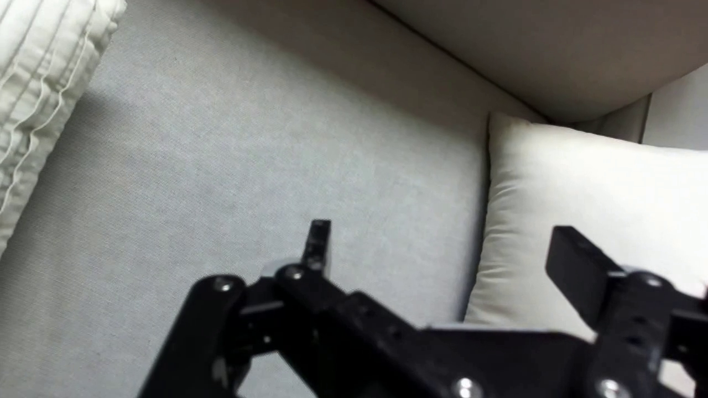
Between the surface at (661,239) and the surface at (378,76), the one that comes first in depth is the surface at (661,239).
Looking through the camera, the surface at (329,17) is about 506 mm away.
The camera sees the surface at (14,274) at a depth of 346 mm.
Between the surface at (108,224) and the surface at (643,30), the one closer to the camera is the surface at (108,224).
